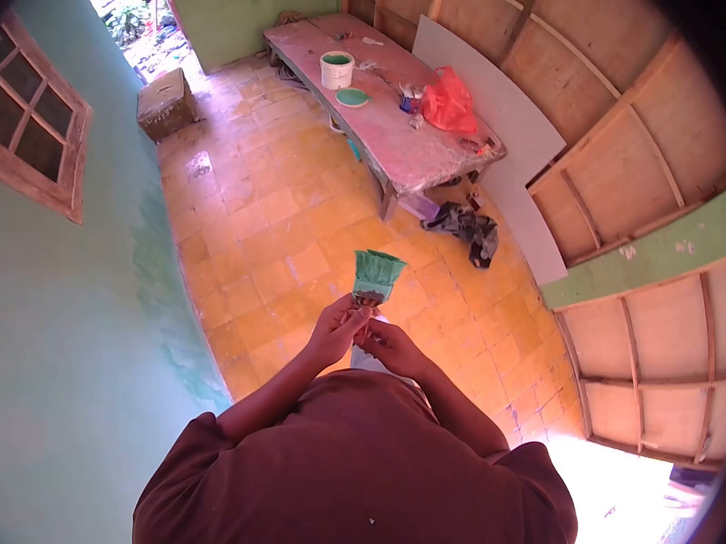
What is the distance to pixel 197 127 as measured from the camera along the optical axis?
170.8 centimetres

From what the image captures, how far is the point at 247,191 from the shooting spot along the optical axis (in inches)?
63.43

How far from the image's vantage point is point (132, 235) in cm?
97.5

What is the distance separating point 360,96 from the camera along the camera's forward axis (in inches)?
53.50

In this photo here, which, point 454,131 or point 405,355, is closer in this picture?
point 405,355

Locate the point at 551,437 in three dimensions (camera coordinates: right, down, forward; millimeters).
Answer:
(1383, 1122, 1374)

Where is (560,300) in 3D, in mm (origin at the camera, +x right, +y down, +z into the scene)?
(1270, 158, 1441)

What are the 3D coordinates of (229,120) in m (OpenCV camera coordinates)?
(-0.995, -1.198, 1.745)

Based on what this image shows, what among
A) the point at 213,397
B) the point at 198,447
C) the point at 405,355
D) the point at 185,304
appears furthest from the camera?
the point at 185,304

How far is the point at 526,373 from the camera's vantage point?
1479mm

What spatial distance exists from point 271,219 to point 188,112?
1.183 meters

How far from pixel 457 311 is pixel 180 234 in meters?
1.783

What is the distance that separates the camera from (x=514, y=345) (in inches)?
60.24

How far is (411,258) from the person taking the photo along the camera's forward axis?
156.4 centimetres

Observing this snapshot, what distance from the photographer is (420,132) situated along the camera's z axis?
1320 mm

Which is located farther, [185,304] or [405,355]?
[185,304]

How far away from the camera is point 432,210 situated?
158.1cm

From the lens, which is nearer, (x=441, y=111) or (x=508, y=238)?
(x=441, y=111)

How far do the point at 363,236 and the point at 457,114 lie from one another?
90.8 cm

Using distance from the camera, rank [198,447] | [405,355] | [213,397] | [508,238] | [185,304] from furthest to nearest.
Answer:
[508,238]
[185,304]
[213,397]
[405,355]
[198,447]

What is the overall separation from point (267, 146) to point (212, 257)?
84.9cm

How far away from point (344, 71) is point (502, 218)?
1.352 meters

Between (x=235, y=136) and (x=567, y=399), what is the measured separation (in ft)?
10.123
